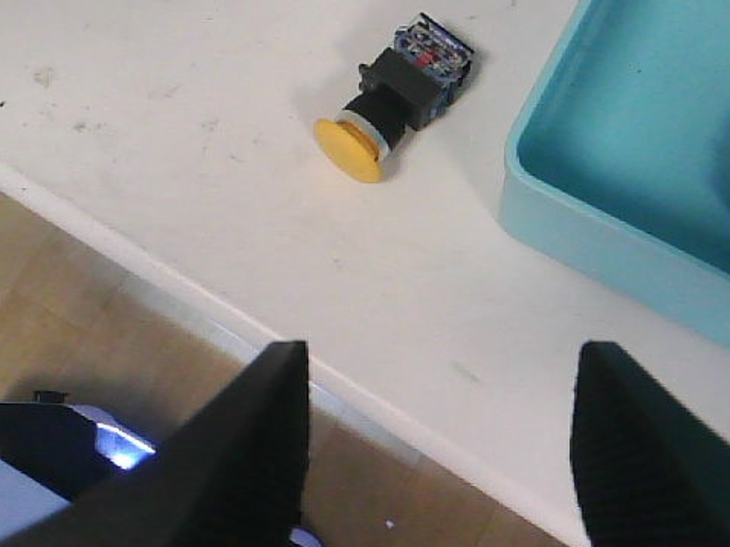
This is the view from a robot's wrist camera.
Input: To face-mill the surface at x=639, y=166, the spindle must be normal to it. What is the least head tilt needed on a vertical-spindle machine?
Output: 1 deg
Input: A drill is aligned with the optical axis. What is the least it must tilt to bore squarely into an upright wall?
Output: 80 deg
